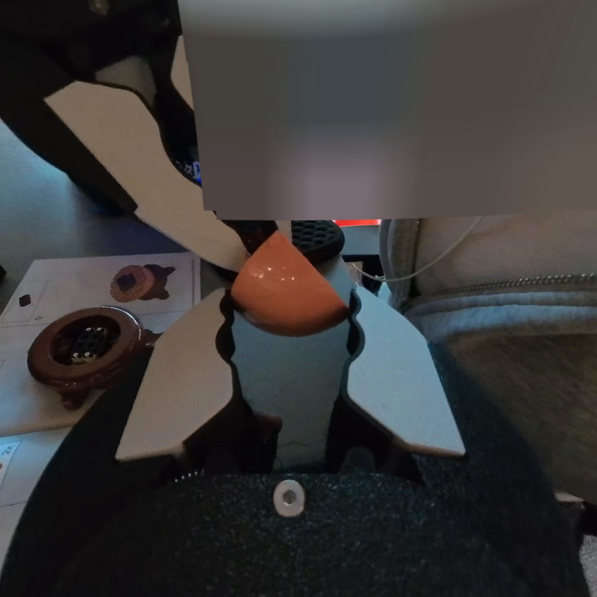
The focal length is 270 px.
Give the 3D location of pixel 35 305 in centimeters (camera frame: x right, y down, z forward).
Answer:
(-25.4, 0.8, 25.5)

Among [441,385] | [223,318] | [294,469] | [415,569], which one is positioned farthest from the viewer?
[294,469]

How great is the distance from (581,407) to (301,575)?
16.3cm

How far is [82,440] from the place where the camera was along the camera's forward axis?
0.061 m

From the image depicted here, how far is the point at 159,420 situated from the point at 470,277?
188mm

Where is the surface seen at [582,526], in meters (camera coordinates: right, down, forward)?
(0.349, 0.282, 0.337)

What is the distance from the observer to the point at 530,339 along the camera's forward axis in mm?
140

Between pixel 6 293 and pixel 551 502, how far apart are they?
15.71 inches

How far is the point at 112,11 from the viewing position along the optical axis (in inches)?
3.72

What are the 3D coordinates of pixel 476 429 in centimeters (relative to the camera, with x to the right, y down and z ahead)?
(4.2, 3.1, 6.5)

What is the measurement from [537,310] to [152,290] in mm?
311

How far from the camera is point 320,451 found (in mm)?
203

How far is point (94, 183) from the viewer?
0.315 feet

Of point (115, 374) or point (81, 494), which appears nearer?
point (81, 494)

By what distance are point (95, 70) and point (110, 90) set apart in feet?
0.071

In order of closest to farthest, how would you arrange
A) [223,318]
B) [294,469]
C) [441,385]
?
[441,385], [223,318], [294,469]

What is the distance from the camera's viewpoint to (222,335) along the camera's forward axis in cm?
9.7

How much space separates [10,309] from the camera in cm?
24.9

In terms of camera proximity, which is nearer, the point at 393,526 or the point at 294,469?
the point at 393,526

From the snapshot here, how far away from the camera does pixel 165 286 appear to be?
0.965 feet

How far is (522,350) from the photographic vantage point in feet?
0.472

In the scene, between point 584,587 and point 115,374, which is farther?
point 115,374

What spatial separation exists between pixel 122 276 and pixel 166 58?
241 mm
